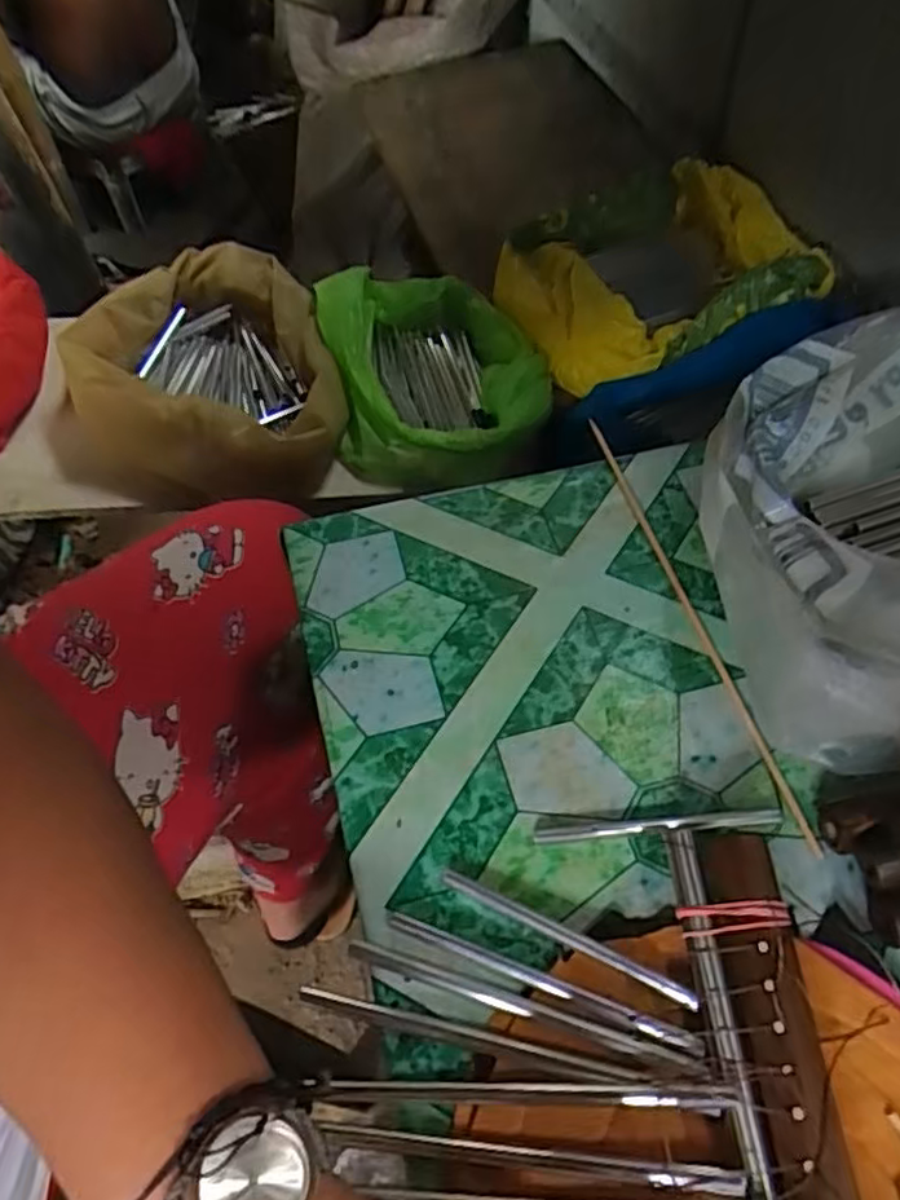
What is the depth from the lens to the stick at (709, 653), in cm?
37.0
